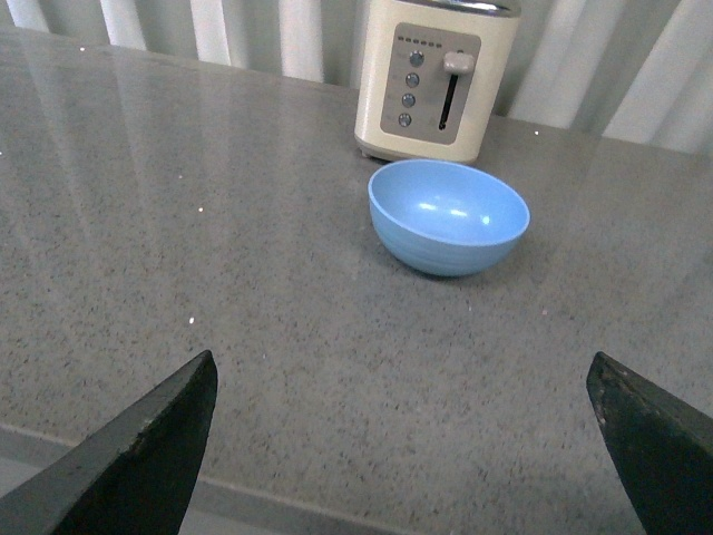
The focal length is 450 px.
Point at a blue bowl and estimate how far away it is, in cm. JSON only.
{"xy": [447, 217], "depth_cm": 42.5}
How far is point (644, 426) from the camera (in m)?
0.083
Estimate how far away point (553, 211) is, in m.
0.499
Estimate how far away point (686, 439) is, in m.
0.074
